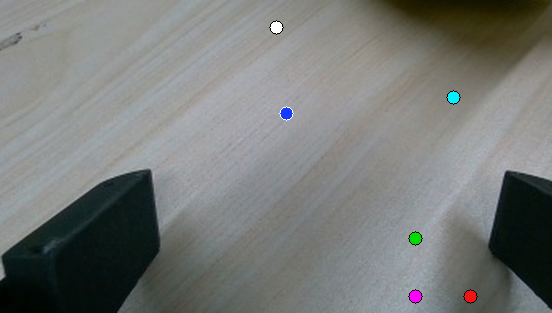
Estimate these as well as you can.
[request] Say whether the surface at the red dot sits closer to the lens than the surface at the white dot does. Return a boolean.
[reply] true
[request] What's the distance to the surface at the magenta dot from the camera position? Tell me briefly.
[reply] About 9.2 cm from the camera.
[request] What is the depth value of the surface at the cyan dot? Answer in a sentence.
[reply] The camera is 12.0 cm from the surface at the cyan dot.
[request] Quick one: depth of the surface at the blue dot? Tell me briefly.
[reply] Looks like 12.0 cm.
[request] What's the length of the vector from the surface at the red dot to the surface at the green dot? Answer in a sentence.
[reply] I'd say 2.0 cm.
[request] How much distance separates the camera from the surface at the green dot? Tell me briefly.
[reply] About 9.8 cm.
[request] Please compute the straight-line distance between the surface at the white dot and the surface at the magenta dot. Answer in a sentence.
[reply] The distance is about 10.7 cm.
